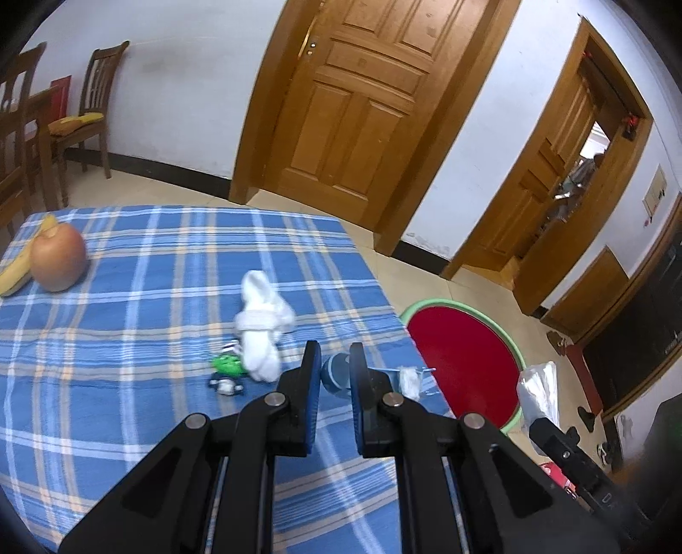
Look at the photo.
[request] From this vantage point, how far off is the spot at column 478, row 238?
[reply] Approx. 134.8 cm.
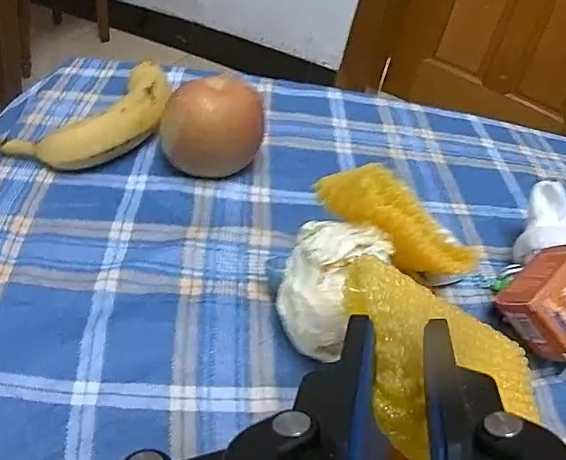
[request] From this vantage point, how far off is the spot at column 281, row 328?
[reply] Approx. 24.9 cm.
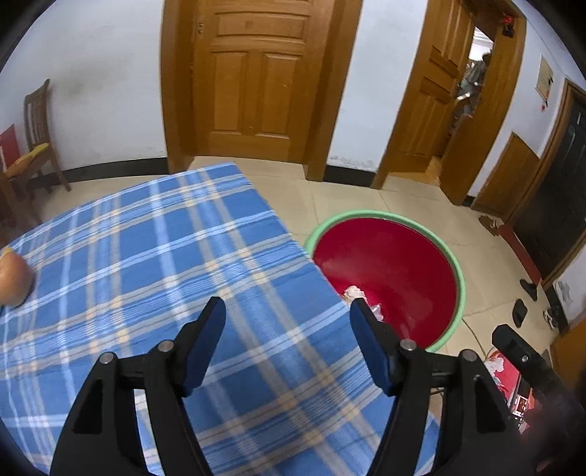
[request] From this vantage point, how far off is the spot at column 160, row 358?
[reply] Approx. 6.2 cm.
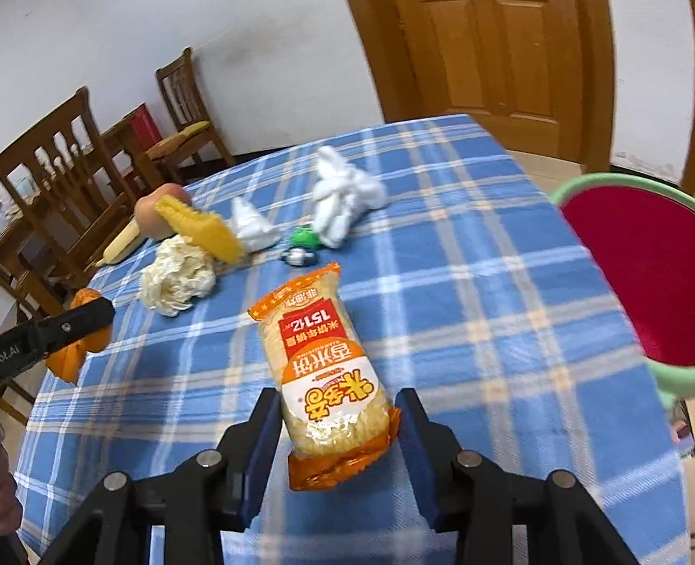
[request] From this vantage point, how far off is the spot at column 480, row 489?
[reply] Approx. 6.0 cm.
